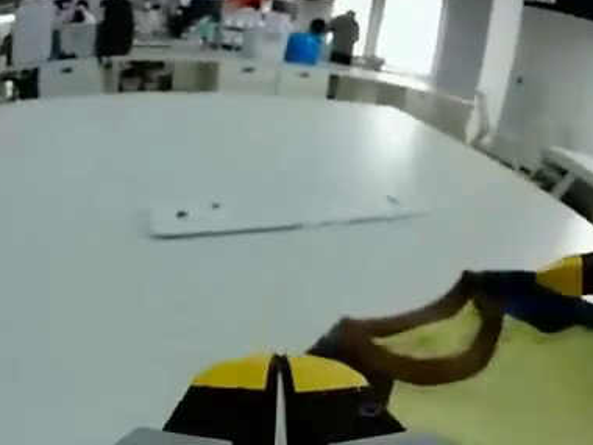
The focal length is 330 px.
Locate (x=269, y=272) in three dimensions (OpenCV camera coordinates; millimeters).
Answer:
(-19, 36, 235)

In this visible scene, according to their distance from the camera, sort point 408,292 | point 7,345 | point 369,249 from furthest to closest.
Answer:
point 369,249 → point 408,292 → point 7,345

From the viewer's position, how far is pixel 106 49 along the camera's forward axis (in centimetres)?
156.3

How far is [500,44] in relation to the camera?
3031 millimetres

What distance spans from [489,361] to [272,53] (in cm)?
226.8

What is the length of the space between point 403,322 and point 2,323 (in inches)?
10.25

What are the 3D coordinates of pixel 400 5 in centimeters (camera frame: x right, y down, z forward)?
(175.2, -350.5, 437.9)

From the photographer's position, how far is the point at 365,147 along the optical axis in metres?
0.545

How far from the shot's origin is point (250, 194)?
13.05 inches

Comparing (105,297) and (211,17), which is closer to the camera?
(105,297)

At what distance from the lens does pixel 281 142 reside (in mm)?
491

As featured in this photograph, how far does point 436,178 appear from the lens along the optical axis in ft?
1.559

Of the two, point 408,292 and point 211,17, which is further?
point 211,17

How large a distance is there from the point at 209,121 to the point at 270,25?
183.8 centimetres

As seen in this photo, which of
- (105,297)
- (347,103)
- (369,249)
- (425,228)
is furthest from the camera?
(347,103)

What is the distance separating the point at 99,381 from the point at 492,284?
0.885 ft

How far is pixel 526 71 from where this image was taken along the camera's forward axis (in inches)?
130.14

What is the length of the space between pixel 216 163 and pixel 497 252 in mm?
342

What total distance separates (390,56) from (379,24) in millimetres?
714

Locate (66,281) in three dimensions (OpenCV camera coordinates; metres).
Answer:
(-0.154, 0.041, 0.182)

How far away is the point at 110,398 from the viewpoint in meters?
0.126

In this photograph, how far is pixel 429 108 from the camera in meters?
2.747

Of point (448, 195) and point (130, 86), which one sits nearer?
point (448, 195)
